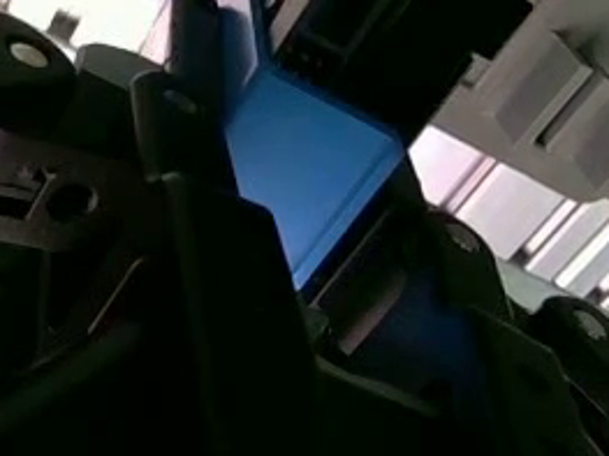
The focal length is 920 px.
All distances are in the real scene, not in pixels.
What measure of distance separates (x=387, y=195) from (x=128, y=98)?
0.042 metres

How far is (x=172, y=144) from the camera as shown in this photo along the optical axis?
10.4 centimetres

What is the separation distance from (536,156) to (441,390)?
0.814ft

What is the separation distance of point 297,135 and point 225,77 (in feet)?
0.054

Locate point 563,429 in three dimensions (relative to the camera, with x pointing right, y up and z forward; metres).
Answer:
(0.025, -0.019, 0.093)

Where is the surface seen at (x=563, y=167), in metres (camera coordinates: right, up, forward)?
(0.093, 0.022, 0.343)

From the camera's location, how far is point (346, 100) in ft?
0.425

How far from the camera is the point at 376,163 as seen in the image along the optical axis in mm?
131

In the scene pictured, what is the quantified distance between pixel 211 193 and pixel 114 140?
23mm

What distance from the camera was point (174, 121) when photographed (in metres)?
0.109

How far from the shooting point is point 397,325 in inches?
4.81

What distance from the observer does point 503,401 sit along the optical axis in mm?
93

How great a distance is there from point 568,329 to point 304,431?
2.38 inches

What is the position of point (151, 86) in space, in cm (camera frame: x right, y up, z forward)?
(-1.9, 1.8, 11.4)

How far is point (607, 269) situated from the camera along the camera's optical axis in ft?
1.251

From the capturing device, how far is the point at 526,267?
37.8 cm

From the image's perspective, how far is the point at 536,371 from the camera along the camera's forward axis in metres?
0.100
